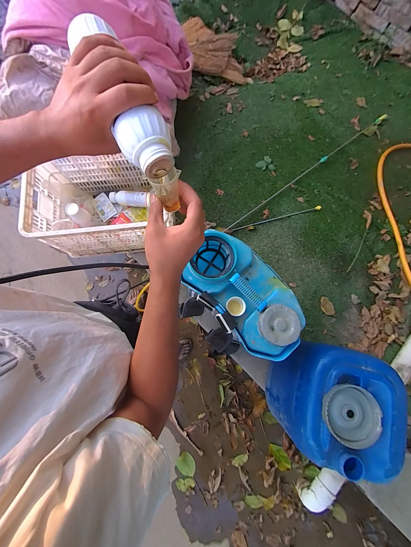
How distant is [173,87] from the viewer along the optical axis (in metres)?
0.98

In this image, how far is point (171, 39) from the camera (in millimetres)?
996

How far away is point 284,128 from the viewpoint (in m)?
1.27

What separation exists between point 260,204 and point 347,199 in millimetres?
485

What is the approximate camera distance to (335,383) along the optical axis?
1.826ft

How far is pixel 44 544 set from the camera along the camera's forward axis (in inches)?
5.23

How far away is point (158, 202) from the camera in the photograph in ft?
1.03

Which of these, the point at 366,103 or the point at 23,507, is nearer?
the point at 23,507

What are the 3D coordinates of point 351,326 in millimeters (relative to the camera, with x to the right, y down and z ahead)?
(741, 268, 1092)

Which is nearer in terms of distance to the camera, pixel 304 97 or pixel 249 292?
pixel 249 292

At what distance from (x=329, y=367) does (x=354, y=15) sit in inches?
90.45

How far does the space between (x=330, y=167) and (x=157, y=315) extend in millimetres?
1350

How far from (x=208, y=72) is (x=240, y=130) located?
451 mm

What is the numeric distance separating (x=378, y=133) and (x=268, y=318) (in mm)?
1532

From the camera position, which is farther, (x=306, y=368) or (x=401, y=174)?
(x=401, y=174)

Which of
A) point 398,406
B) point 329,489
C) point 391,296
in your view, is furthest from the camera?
point 391,296

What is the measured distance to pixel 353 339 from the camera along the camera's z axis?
1.08 meters

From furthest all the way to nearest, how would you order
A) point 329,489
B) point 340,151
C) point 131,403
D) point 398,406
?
point 340,151 > point 329,489 > point 398,406 > point 131,403

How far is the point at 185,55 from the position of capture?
3.564 ft

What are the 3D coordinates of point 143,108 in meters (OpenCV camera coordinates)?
(-0.073, -0.195, 0.254)

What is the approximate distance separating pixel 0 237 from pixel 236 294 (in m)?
1.86

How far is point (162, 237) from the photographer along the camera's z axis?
298 mm

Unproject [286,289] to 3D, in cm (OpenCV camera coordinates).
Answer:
(21.1, 4.2, 56.1)
